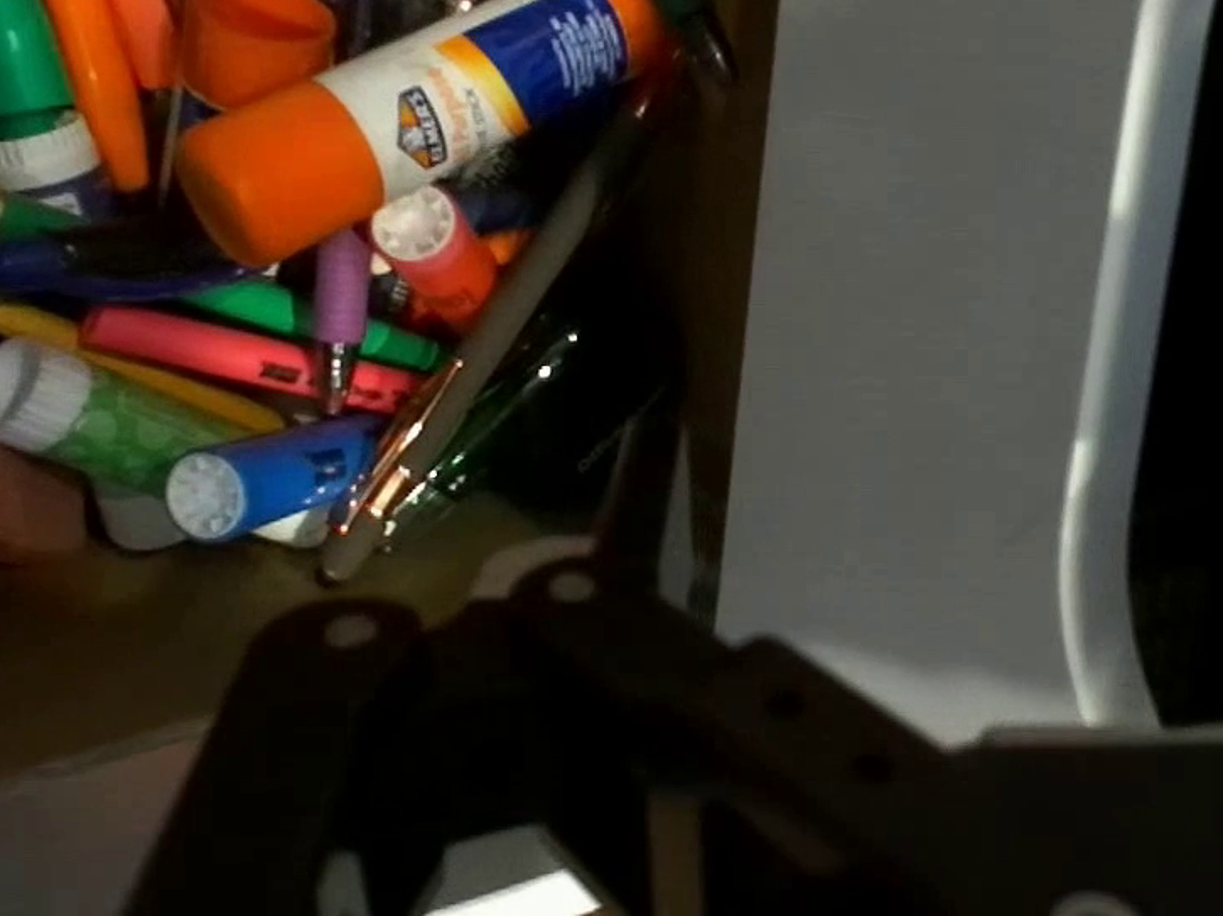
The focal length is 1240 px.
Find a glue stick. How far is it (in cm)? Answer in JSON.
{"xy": [296, 162], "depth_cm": 21.8}
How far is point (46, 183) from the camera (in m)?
0.234
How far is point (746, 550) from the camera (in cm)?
23.8
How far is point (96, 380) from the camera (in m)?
0.232
